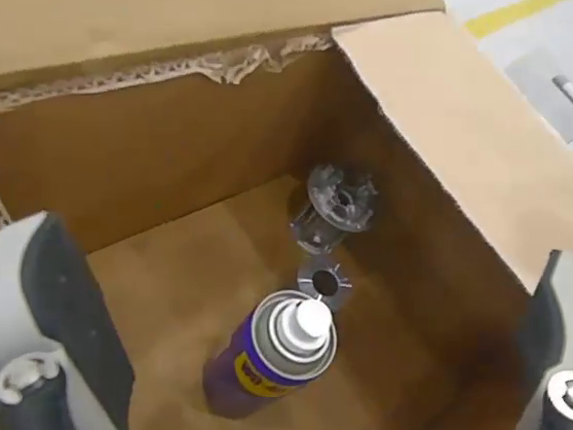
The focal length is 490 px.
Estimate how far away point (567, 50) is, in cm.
268.3
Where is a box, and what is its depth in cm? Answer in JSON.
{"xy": [135, 27], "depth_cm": 19.2}
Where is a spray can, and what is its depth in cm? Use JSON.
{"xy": [284, 344], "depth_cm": 21.5}
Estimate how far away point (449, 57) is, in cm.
29.9
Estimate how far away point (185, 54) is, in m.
0.21
